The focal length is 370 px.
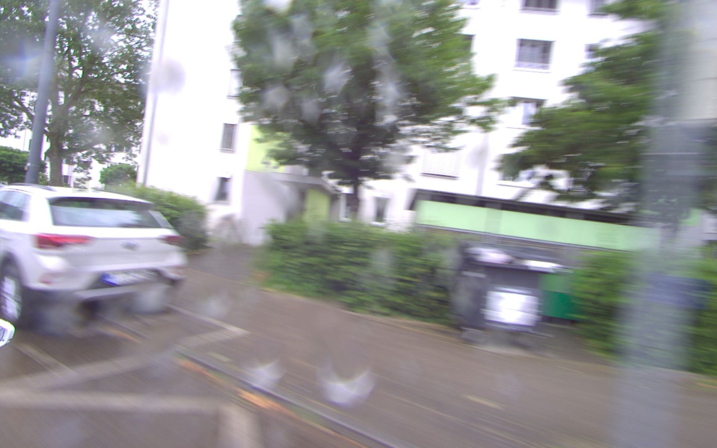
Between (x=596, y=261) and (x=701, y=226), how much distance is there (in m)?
12.2

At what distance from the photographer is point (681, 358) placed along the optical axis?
5.18m

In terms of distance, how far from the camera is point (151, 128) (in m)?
19.1

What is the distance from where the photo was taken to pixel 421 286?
20.9ft

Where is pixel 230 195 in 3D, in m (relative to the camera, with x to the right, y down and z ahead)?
(-6.61, -1.88, 18.76)

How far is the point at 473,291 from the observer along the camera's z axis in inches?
207

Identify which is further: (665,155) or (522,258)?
(522,258)

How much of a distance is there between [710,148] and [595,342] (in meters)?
4.96

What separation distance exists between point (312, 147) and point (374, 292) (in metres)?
4.98

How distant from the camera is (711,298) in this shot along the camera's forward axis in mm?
5061

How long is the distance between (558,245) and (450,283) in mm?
2931

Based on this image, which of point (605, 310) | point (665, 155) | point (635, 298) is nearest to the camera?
point (665, 155)

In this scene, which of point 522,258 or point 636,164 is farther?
point 636,164

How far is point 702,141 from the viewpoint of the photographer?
95.5 inches

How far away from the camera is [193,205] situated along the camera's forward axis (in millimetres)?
12075

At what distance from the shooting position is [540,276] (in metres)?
5.17

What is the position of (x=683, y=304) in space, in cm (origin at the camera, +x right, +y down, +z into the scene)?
(219, 46, 249)

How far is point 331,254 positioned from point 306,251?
608 mm

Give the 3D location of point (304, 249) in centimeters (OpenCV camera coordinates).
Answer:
(-107, 29, 712)

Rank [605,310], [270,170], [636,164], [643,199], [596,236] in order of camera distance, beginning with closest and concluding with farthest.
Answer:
1. [605,310]
2. [636,164]
3. [596,236]
4. [643,199]
5. [270,170]

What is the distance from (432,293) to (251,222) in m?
11.8

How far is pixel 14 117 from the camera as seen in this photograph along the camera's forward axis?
71.2ft

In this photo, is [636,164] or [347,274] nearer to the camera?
[347,274]
